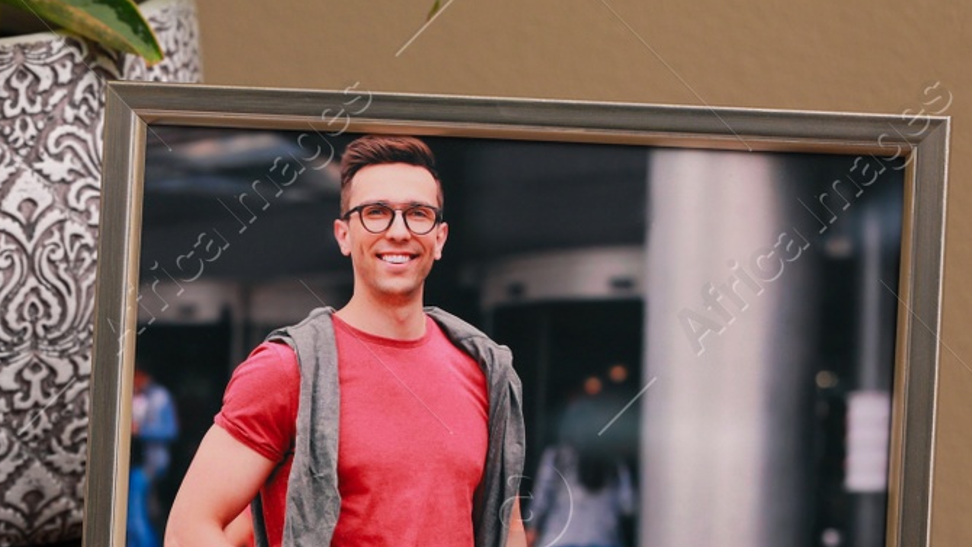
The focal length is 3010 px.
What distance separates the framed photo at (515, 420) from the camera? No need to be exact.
approx. 778 mm
